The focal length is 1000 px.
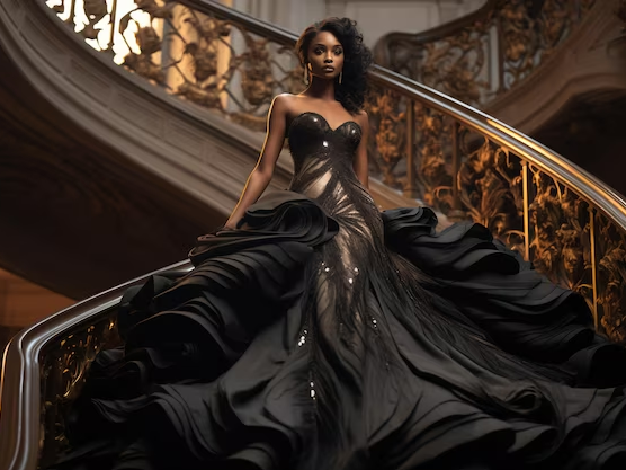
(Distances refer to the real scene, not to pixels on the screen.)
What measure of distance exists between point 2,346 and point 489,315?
18.7ft

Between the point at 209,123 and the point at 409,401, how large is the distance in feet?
11.6

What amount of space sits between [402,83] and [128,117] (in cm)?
167

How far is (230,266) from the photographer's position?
9.83 ft

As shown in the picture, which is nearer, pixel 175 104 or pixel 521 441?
pixel 521 441

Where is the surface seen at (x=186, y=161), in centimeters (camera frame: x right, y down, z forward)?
(-75, -43, 588)

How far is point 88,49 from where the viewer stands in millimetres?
5896

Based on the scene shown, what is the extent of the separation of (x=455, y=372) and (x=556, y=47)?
4.43 metres

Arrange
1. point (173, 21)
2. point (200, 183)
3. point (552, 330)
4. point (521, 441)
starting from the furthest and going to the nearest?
point (173, 21), point (200, 183), point (552, 330), point (521, 441)

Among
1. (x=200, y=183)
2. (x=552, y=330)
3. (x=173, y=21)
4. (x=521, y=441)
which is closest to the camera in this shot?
(x=521, y=441)

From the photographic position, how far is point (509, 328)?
10.3 feet

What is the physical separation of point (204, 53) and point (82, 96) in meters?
0.88

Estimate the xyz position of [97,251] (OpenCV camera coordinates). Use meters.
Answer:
(-1.50, 0.12, 6.92)

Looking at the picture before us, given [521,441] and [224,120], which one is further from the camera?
[224,120]

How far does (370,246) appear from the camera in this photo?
3.29m

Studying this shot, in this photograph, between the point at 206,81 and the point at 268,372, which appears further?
the point at 206,81

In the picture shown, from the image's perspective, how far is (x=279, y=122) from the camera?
12.3ft

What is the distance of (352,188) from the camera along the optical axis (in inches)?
141

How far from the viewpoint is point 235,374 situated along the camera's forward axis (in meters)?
2.81

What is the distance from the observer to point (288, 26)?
922 centimetres

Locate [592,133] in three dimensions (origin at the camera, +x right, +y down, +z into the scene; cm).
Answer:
(187, -68, 666)

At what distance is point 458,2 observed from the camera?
911cm

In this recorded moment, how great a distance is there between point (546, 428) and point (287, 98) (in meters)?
1.71
